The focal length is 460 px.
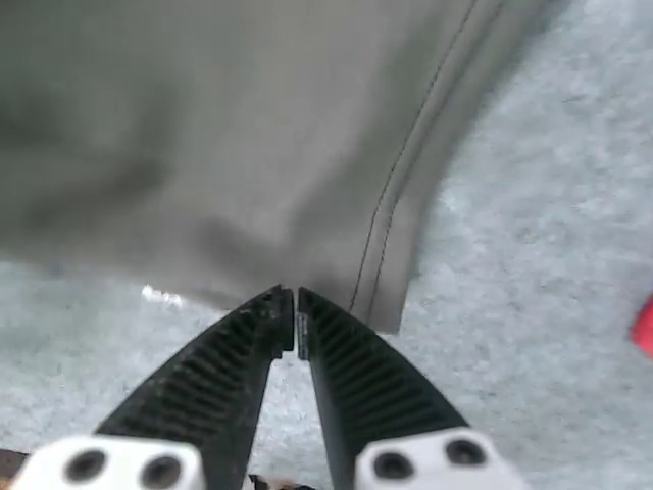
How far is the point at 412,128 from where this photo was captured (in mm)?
156

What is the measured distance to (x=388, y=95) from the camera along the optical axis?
0.498 feet

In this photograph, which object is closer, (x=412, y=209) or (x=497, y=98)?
(x=497, y=98)

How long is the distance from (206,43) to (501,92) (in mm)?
97

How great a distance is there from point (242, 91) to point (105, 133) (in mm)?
53

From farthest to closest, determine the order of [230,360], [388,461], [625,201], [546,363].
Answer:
[546,363]
[625,201]
[230,360]
[388,461]

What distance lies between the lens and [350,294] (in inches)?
7.47

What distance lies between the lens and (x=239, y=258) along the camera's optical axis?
18.7 centimetres

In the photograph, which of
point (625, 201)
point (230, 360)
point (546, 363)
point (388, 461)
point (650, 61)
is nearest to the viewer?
point (388, 461)

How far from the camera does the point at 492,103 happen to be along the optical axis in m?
0.15

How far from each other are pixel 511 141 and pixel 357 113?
2.08 inches

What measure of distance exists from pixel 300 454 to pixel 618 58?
0.23m

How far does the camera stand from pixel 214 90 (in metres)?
0.16

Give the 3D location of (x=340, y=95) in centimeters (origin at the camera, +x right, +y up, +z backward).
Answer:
(0.6, 4.8, -15.4)

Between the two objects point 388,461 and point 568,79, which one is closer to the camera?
point 388,461

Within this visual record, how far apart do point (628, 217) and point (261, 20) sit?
14.6cm

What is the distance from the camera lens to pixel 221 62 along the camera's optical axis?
0.508 ft

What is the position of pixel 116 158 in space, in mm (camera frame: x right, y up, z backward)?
(-76, 30, -173)

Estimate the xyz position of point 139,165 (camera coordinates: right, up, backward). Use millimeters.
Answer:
(-68, 28, -174)

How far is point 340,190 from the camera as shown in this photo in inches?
6.72

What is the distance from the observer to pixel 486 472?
0.237ft

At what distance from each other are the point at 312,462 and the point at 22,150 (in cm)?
21.1

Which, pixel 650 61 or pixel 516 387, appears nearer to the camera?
pixel 650 61
